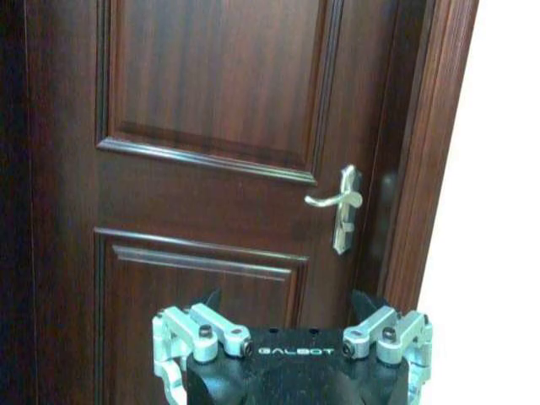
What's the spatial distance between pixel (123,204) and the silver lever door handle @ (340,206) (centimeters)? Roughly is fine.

About 44 centimeters

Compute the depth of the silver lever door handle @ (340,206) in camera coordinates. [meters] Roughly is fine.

About 0.56 meters

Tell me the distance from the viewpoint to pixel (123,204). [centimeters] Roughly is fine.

About 54 centimeters

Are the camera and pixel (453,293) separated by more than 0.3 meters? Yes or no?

Yes

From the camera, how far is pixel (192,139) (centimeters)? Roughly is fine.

About 53 centimeters

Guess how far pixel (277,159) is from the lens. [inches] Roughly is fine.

About 22 inches

